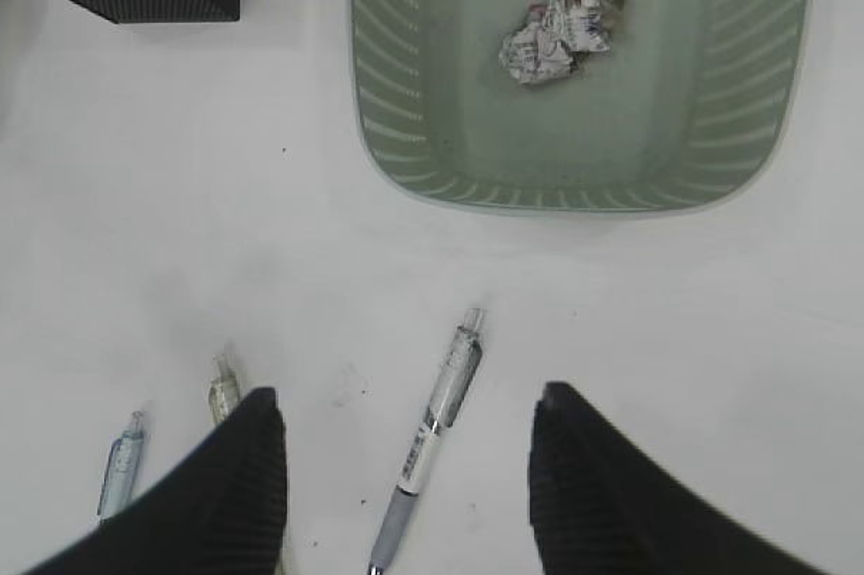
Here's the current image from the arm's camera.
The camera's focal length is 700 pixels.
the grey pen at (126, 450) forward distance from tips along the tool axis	19.9 cm
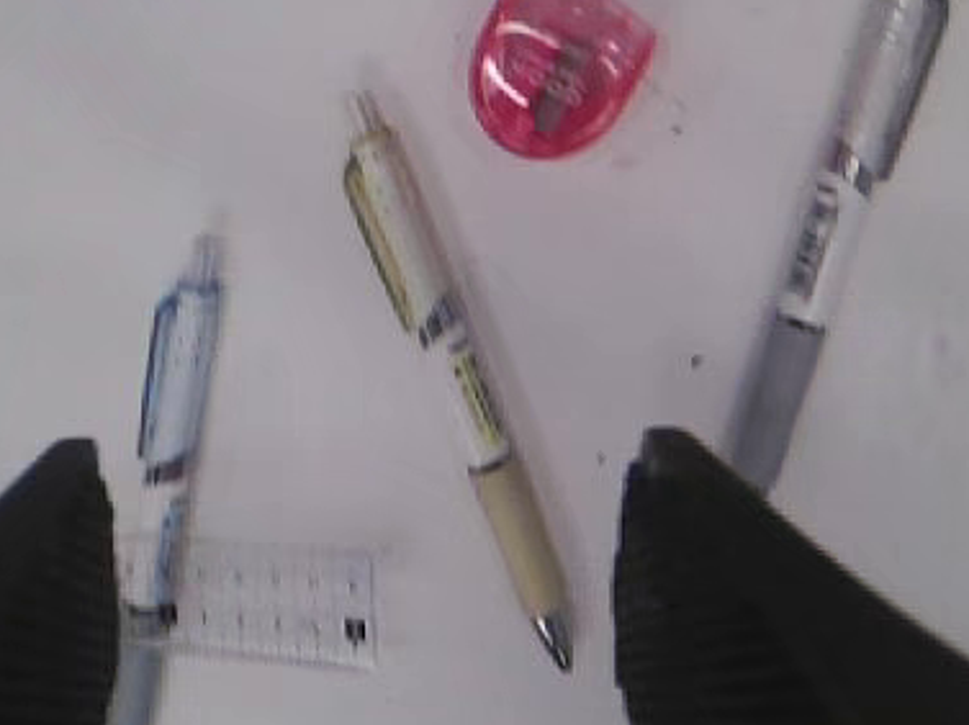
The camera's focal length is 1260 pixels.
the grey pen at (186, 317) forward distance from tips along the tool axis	17.8 cm
